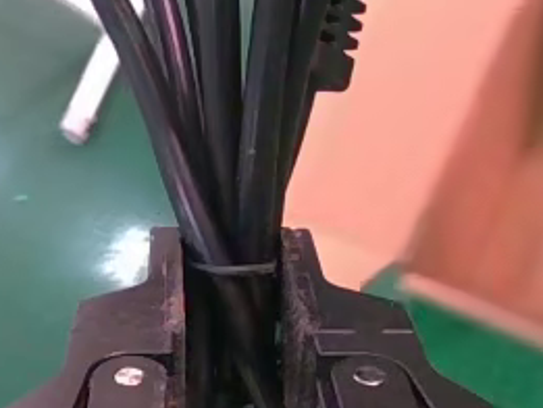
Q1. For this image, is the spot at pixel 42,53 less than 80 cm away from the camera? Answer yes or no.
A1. no

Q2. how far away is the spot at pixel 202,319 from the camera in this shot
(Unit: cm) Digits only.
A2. 15.2

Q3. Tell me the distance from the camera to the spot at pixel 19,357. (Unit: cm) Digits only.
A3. 147.8

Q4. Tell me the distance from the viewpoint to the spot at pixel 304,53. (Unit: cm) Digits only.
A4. 14.6

